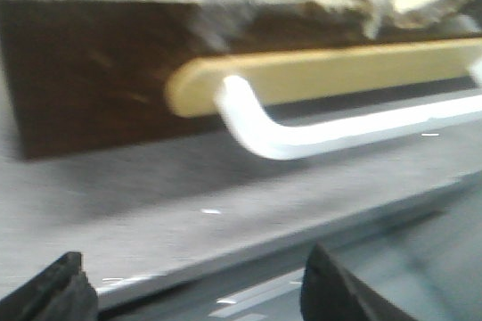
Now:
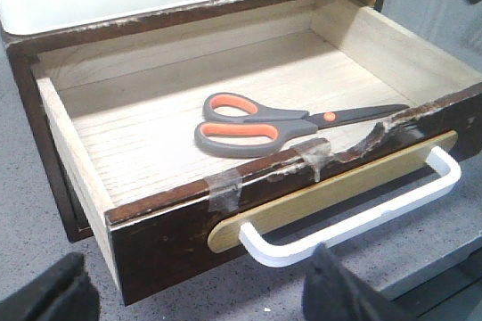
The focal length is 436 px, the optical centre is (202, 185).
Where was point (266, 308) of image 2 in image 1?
[210, 210]
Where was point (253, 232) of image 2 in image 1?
[247, 96]
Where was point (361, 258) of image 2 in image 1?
[330, 175]
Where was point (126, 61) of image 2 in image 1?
out of view
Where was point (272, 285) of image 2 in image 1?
[222, 184]
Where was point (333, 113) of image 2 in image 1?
out of view
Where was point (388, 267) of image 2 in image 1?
[356, 192]
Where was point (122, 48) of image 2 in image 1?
out of view
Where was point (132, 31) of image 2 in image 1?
out of view
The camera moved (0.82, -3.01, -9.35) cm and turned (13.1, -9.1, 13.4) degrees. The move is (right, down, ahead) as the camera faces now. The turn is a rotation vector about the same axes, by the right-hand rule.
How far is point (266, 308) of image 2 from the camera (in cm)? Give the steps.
In image 1: (210, 210)
Lens distortion: small
With the camera's turn undone = (210, 210) rotated by (-13.1, 9.1, -13.4) degrees = (300, 303)
Parallax in x = 300 - 266 = 34 px
Pixels from centre = 300 - 202 = 98 px
Depth = (focal length * move right - pixels from centre * move ahead) / parallax = (436 * 0.82 - 98 * (-9.35)) / 34 = (357.52 - (-916.3)) / 34 = 1273.82 / 34 = 37.5 cm
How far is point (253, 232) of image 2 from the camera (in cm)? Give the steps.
In image 1: (247, 96)
Lens distortion: small
With the camera's turn undone = (247, 96) rotated by (-13.1, 9.1, -13.4) degrees = (306, 179)
Parallax in x = 306 - 253 = 53 px
Pixels from centre = 306 - 202 = 104 px
Depth = (focal length * move right - pixels from centre * move ahead) / parallax = (436 * 0.82 - 104 * (-9.35)) / 53 = (357.52 - (-972.4)) / 53 = 1329.92 / 53 = 25.1 cm
